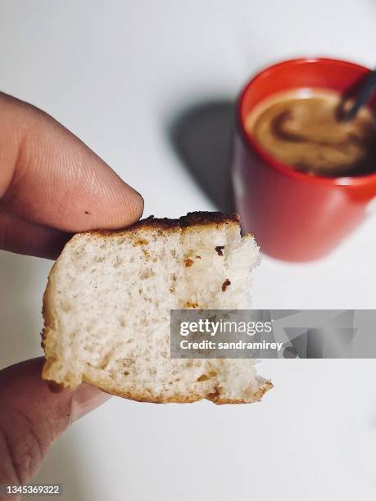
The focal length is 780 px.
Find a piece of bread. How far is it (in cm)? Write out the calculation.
Pixel: (139, 304)
Edges: (43, 345), (257, 263)
Span in the image = sqrt((257 - 43)^2 + (345 - 263)^2) = 229 px
True span: about 4.8 cm
Depth = focal length * true span / span in the image = 780 * 4.8 / 229 = 16.3 cm
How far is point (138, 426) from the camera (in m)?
0.185
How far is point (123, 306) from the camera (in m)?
0.163
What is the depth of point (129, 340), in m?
0.162
